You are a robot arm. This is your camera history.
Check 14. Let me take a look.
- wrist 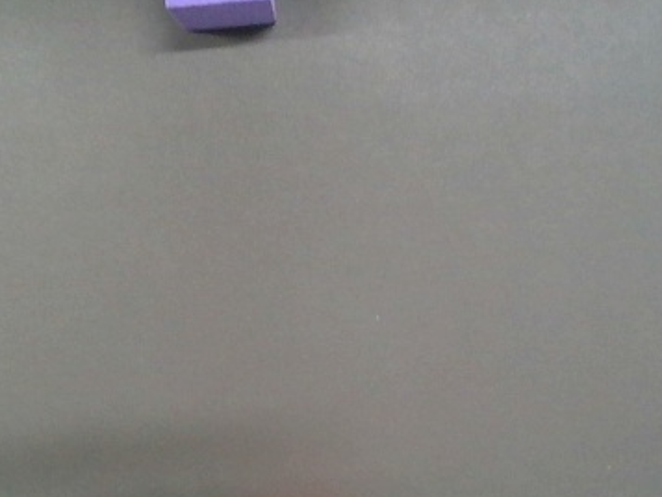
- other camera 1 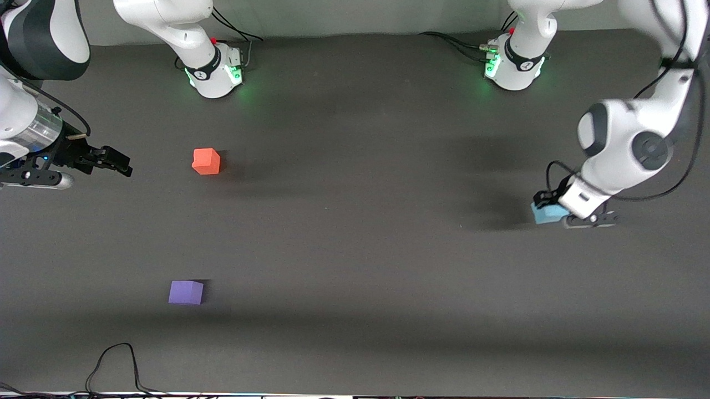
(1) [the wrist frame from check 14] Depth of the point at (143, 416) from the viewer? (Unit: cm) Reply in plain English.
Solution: 50.4 centimetres from the camera.
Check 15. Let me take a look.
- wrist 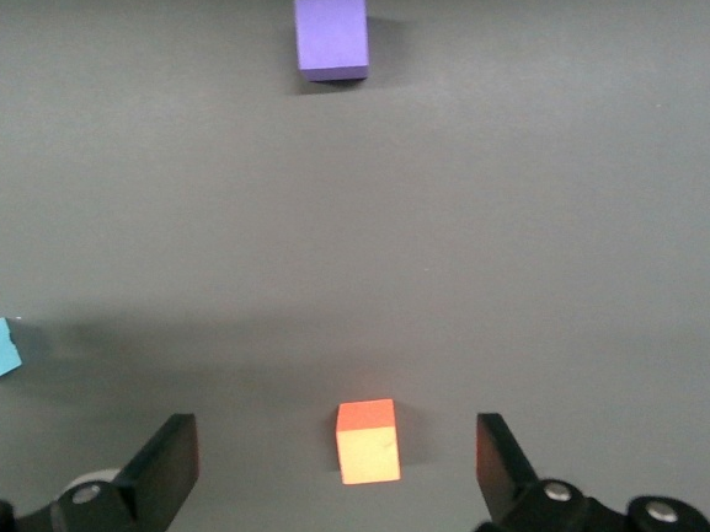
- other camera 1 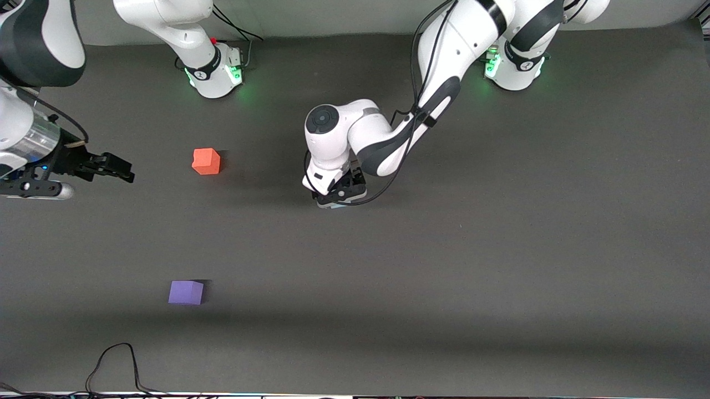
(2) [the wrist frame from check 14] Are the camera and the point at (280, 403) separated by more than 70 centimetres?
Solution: No
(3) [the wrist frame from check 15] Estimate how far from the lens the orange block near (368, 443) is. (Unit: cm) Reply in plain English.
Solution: Depth: 49.8 centimetres.
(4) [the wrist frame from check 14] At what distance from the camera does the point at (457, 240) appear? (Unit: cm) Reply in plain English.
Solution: That's 50.0 centimetres.
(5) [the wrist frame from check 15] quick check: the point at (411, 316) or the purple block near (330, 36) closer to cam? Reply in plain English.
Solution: The closer one is the purple block near (330, 36).
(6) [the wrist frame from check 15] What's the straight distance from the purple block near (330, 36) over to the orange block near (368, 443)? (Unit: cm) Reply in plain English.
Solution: Around 39.9 centimetres, point to point.
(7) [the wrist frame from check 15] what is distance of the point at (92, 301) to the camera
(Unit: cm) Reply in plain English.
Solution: Looks like 53.5 centimetres.
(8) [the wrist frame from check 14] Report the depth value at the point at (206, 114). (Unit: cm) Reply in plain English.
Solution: Maybe 49.2 centimetres.
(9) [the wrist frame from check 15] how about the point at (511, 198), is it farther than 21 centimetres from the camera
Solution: Yes
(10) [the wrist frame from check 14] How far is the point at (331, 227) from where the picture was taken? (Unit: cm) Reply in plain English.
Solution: The camera is 49.8 centimetres from the point at (331, 227).
